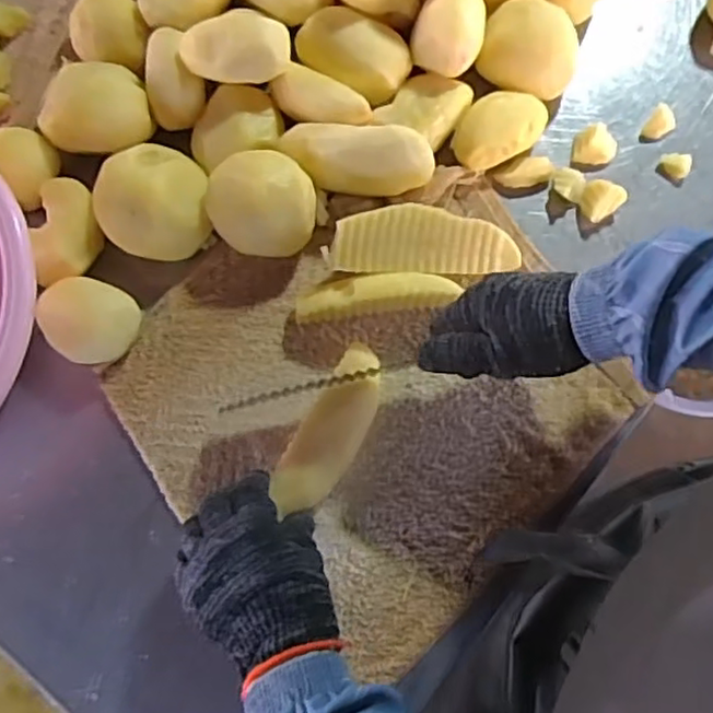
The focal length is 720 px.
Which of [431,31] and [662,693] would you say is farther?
[431,31]

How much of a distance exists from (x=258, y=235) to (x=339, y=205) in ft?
0.25

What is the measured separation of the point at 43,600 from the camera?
1.661 feet

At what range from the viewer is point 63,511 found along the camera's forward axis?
1.713 feet

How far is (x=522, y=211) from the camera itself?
1.888ft

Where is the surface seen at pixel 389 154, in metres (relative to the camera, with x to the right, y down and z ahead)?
(0.024, -0.147, 0.519)

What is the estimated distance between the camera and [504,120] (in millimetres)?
555

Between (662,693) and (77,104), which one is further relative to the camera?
(77,104)

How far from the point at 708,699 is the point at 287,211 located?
40.2cm

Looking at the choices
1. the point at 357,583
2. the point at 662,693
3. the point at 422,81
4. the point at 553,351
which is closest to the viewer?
the point at 662,693

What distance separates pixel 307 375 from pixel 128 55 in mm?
293

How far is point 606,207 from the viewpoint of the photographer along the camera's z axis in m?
0.56

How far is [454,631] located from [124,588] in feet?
0.78

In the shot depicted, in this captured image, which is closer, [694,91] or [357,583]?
[357,583]

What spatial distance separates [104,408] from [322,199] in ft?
0.75

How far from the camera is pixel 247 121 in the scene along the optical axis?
543 millimetres

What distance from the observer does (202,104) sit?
1.809 ft

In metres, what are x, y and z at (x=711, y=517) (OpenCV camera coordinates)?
(0.115, 0.052, 0.232)

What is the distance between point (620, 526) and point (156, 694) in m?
0.34

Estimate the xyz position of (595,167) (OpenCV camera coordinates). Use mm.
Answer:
(195, -154, 582)

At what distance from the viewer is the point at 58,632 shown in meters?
0.50

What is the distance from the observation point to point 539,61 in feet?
1.82

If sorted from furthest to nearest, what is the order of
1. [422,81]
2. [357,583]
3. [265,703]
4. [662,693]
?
[422,81] > [357,583] > [265,703] > [662,693]
